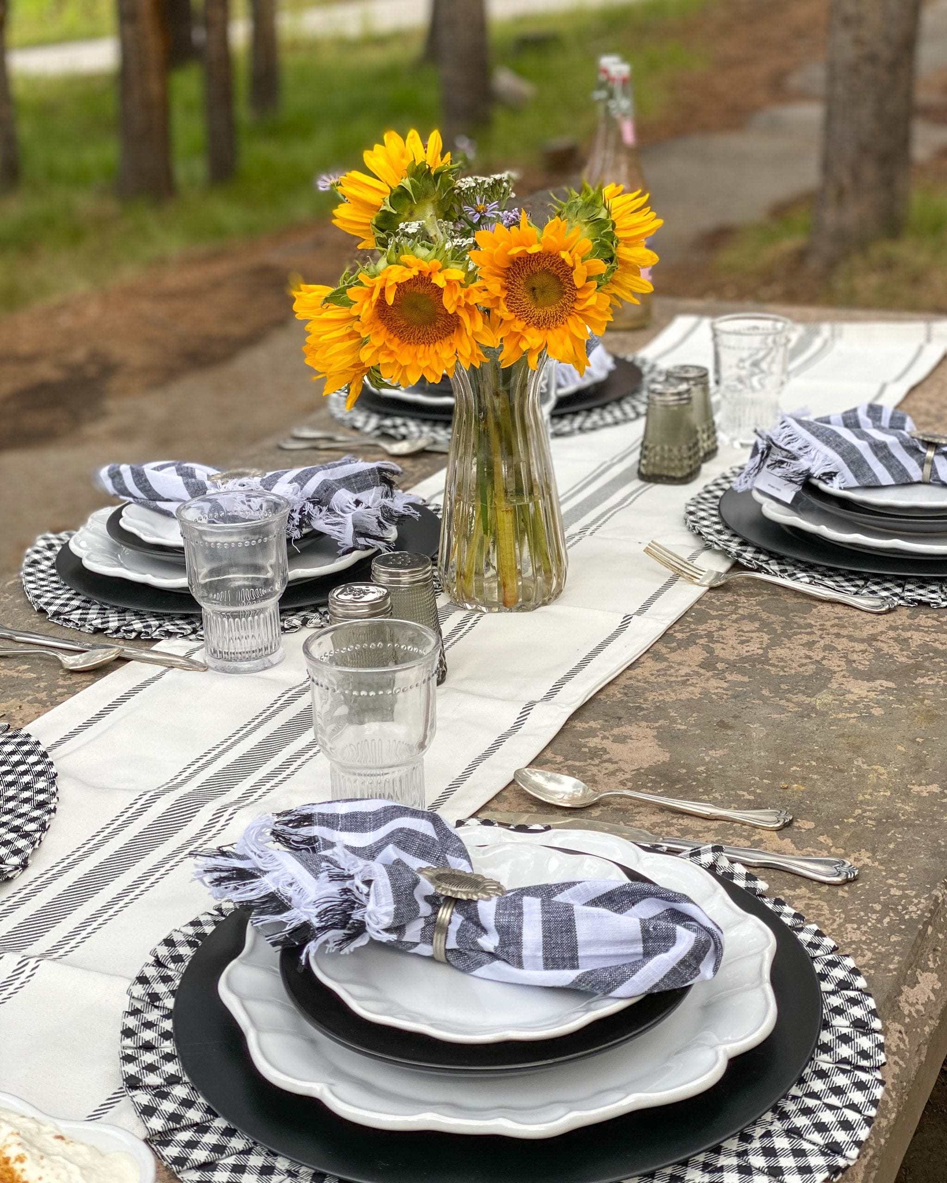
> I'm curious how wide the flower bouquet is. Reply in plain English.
Looks like 34 cm.
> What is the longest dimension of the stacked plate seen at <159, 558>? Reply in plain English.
Looks like 31 cm.
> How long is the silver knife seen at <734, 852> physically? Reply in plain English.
Roughly 23 cm.
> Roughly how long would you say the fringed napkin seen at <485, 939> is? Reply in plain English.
around 28 cm
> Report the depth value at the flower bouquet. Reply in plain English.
The depth is 149 cm.
